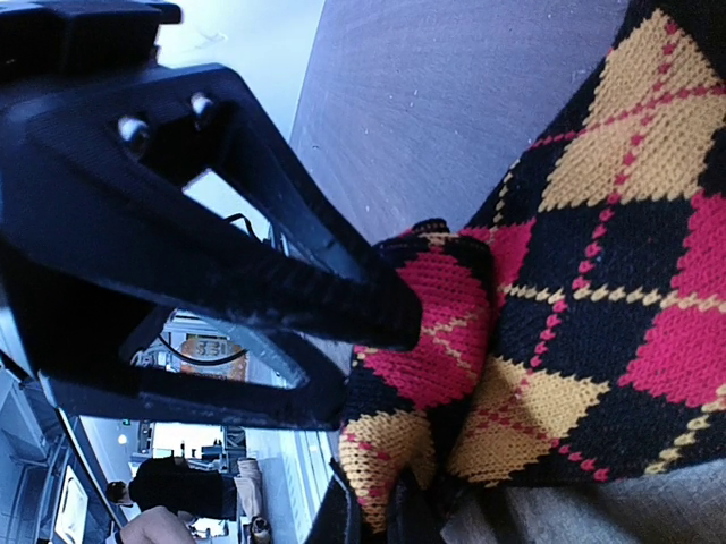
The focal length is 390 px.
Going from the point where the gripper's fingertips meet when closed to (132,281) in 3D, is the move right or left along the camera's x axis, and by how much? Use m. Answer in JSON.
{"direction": "left", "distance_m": 0.039}

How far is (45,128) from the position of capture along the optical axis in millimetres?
42

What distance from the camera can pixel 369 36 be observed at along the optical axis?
25.4cm

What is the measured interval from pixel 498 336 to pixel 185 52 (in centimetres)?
61.1

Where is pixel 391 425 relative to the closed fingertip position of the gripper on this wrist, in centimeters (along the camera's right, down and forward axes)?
(0.3, -2.2, -1.6)

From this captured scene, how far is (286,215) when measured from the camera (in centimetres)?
8.3

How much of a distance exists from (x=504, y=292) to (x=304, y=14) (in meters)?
0.577

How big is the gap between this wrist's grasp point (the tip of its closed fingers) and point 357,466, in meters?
0.024

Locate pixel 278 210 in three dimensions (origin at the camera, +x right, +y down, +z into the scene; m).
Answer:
(-0.020, -0.013, 0.083)

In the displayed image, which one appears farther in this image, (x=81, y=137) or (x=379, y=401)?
(x=379, y=401)

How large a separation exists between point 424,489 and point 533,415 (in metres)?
0.036

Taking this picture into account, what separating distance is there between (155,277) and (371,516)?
0.061m

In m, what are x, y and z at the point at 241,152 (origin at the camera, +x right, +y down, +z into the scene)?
(-0.030, -0.028, 0.085)

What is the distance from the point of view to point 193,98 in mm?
79

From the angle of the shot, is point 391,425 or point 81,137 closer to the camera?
point 81,137

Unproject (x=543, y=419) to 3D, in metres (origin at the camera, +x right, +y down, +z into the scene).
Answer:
(0.034, 0.029, 0.065)

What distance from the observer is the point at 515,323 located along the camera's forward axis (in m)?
0.075

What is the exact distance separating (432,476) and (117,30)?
5.43 inches

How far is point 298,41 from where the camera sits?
1.666 feet

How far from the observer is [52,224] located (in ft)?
0.141

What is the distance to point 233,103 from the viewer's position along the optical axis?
3.29 inches

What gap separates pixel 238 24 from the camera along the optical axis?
0.471m
